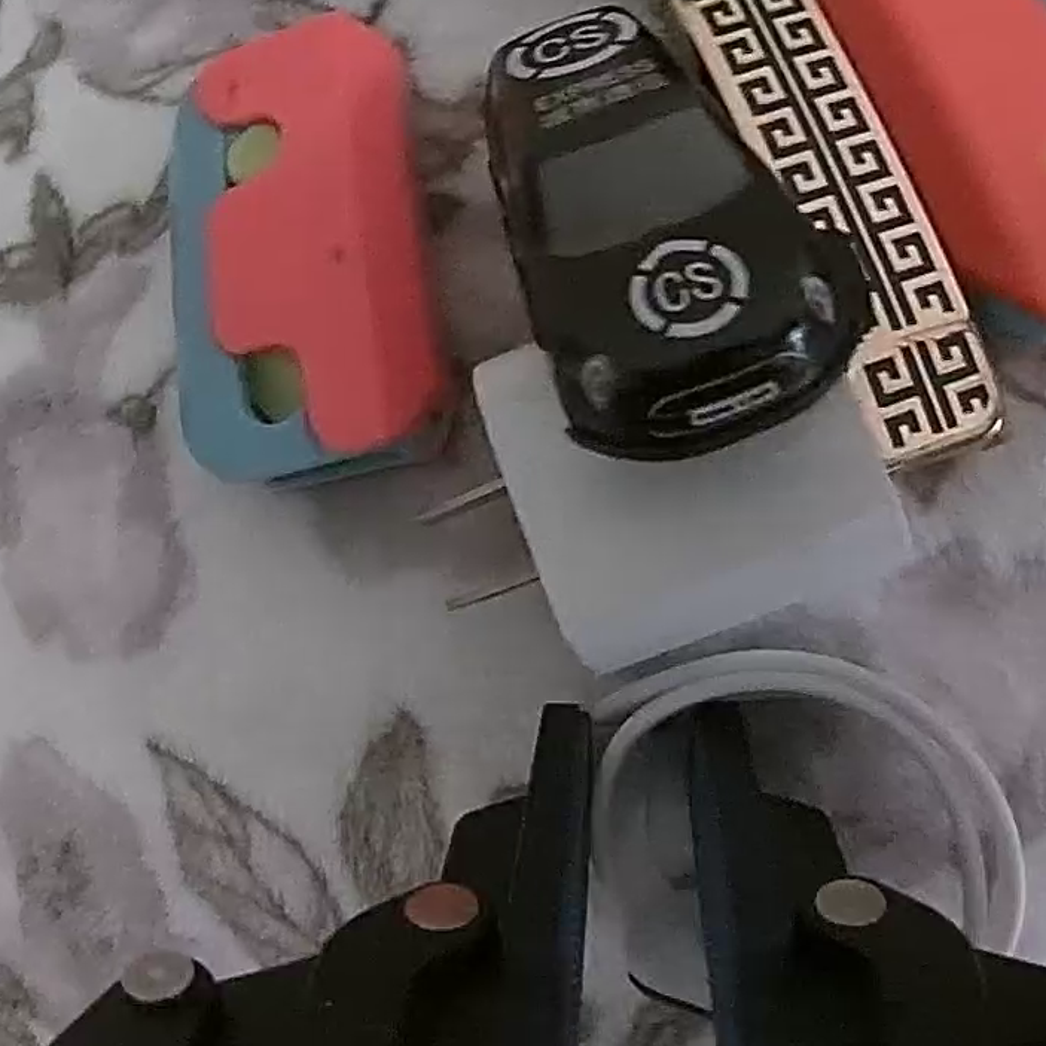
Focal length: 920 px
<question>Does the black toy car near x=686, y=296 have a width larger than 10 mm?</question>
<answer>Yes.</answer>
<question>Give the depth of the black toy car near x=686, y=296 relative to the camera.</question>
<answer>Its depth is about 8.5 cm.</answer>
